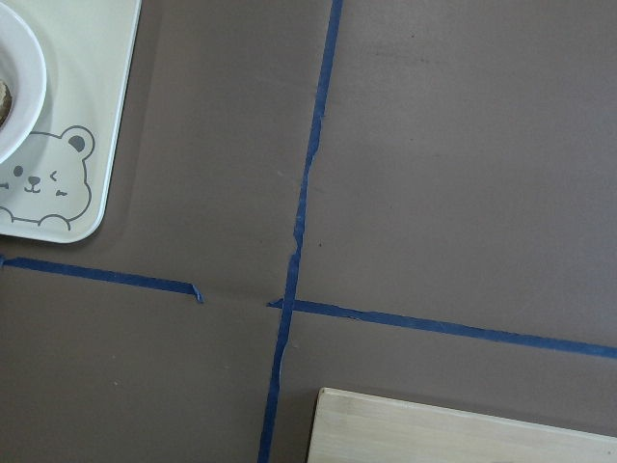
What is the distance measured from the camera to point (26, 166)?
42.2 centimetres

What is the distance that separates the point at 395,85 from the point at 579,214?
0.685 ft

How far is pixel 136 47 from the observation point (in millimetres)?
430

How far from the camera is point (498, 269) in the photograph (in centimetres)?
40.9

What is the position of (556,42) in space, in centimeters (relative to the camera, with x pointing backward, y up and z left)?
(-42.4, 17.9, -23.6)

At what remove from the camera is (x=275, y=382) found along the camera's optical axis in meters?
0.403

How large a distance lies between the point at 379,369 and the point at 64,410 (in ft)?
0.947

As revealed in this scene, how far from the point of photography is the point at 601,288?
0.406 meters

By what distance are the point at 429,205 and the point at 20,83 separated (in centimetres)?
40.8

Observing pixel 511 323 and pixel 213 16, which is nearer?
pixel 511 323

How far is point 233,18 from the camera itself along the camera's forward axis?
43.2 cm

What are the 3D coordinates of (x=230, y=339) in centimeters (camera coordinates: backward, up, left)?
(-40.7, -10.0, 7.2)

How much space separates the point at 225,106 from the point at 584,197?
347 mm

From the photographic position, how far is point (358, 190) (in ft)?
1.365

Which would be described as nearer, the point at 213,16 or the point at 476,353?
the point at 476,353

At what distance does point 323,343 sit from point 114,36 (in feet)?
1.165

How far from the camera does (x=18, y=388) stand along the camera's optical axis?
406mm

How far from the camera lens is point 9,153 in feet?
1.367

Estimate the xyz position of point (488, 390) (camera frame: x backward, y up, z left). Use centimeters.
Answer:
(-40.0, -14.4, -16.0)

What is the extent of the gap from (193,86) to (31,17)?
17.7cm
